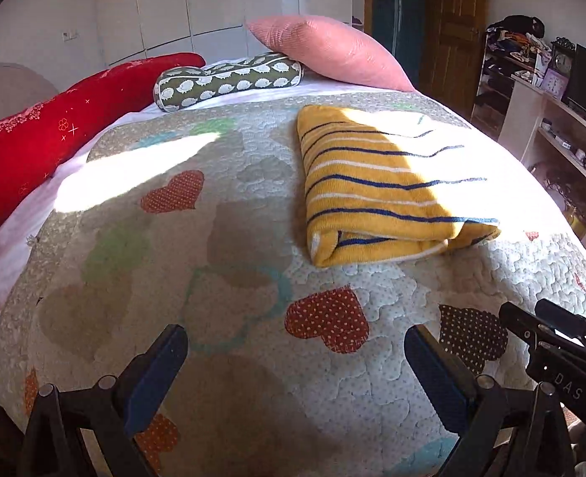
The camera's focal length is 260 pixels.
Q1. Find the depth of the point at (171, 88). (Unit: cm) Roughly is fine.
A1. 52 cm

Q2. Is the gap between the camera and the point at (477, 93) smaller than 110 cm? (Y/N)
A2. N

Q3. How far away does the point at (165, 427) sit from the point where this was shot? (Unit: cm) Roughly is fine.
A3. 12 cm

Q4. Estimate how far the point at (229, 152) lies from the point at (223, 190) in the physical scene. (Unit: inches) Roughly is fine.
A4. 4 in

